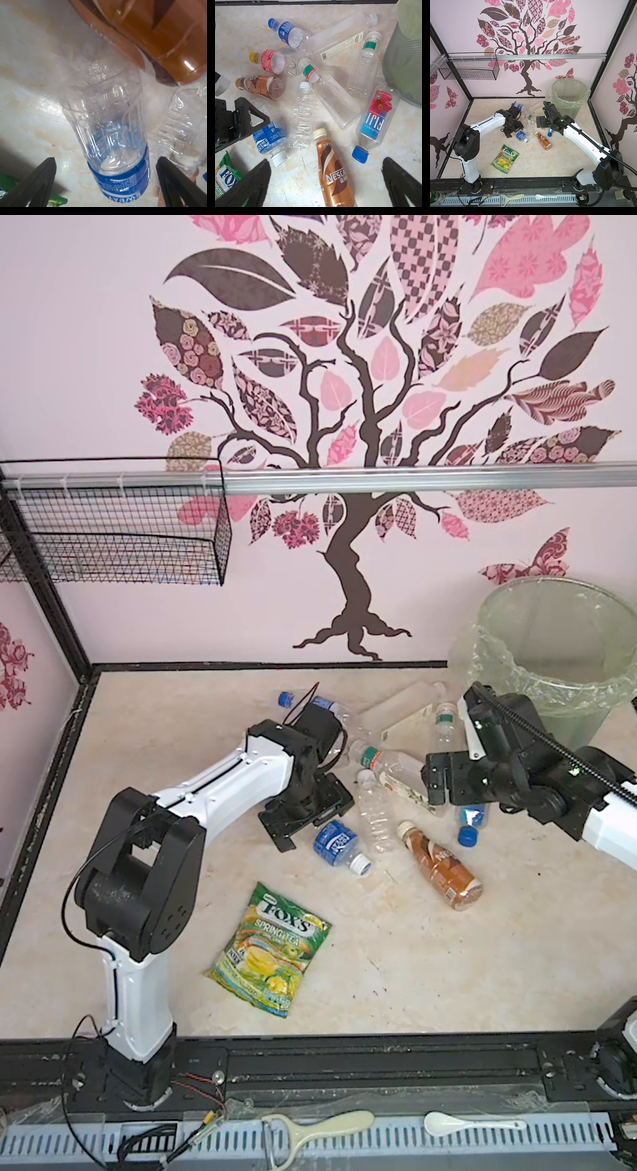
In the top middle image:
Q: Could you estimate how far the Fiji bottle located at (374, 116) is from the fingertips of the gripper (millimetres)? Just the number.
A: 178
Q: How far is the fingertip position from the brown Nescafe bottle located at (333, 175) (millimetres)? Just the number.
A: 159
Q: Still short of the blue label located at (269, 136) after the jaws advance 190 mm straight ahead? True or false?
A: False
